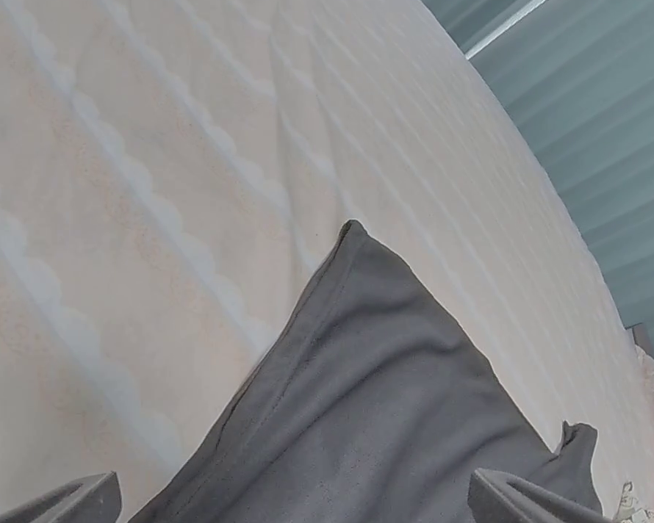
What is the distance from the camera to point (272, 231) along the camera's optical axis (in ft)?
0.806

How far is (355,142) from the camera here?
1.212 ft

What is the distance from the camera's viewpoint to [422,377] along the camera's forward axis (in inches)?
10.84

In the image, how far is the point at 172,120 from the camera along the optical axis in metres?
0.232

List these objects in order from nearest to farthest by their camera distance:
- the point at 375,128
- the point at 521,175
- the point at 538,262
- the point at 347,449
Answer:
the point at 347,449, the point at 375,128, the point at 538,262, the point at 521,175

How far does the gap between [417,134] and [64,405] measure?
1.587 feet

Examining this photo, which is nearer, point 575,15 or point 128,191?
point 128,191

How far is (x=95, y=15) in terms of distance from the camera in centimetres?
22.4

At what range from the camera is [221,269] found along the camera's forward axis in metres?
0.208

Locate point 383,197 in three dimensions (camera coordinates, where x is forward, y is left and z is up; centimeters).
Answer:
(35.9, -5.3, 6.1)

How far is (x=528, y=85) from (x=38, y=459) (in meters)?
1.632

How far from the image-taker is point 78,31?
0.209 m

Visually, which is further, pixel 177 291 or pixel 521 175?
pixel 521 175

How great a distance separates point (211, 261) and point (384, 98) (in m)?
0.366

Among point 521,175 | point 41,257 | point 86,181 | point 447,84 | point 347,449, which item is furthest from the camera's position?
point 521,175

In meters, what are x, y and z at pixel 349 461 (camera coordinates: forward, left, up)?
(0.201, -0.014, -0.114)

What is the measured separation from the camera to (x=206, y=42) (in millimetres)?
291

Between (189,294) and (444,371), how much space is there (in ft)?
0.705

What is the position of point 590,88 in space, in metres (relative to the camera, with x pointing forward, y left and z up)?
(1.181, -0.953, 0.633)

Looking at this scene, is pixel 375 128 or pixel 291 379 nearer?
pixel 291 379

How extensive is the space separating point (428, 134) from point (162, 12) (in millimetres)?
372

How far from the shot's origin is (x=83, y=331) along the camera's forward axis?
146 mm

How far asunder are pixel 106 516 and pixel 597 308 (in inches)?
45.69
